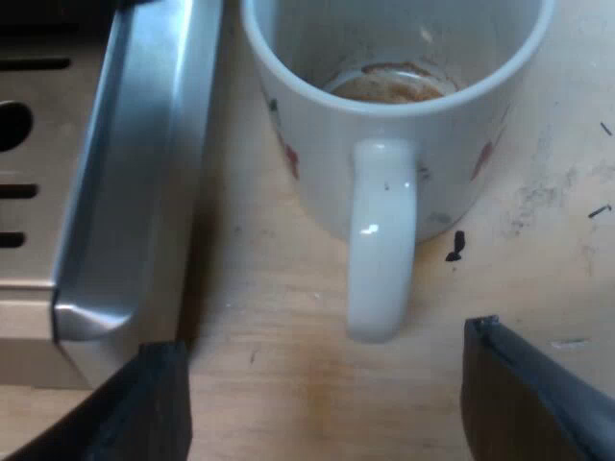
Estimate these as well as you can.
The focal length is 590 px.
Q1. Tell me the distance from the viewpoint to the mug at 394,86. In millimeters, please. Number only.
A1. 250

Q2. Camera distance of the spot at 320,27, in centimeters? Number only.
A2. 21

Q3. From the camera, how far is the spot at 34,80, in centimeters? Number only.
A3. 20

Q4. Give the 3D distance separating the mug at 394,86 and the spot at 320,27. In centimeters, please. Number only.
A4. 5

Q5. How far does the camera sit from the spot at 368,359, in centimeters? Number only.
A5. 22

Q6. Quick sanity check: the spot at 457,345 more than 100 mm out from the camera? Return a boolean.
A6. True

